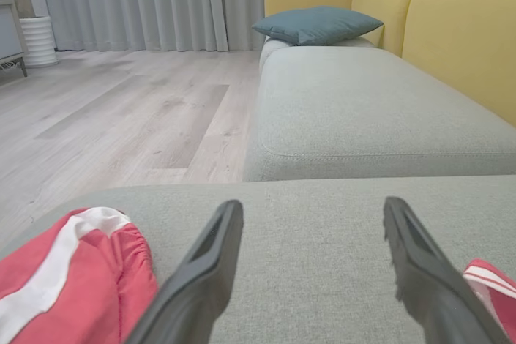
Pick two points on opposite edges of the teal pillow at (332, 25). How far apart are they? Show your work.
Real size ≈ 64.1 cm
Edge pixels: (252, 25), (380, 25)
Apparent size = 380 - 252 = 128 px
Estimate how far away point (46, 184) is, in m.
1.165
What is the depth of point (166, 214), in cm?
38.7
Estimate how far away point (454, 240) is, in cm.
33.2
